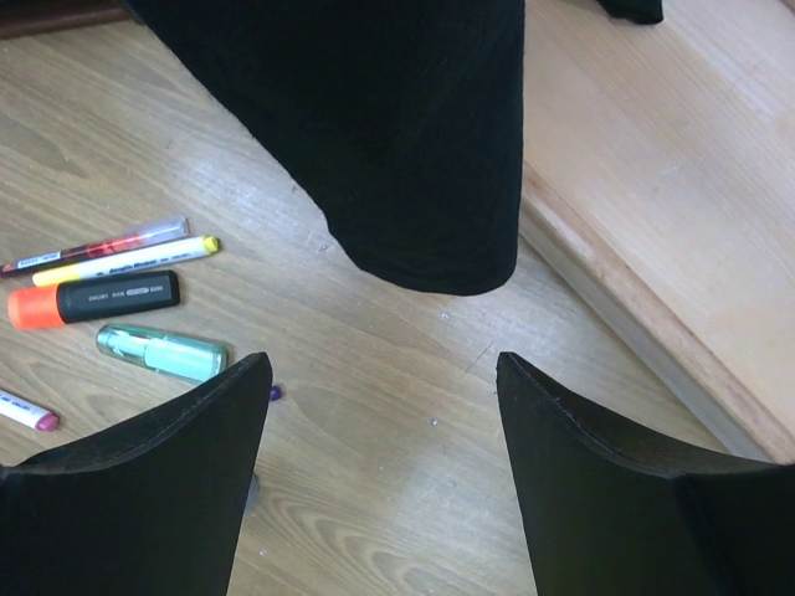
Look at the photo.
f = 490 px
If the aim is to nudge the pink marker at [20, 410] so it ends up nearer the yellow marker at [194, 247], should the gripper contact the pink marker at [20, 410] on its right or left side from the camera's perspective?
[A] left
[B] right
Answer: [A] left
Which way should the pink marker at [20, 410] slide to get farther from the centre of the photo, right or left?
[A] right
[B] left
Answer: [B] left
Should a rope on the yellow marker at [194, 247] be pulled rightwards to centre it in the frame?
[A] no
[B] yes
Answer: [B] yes
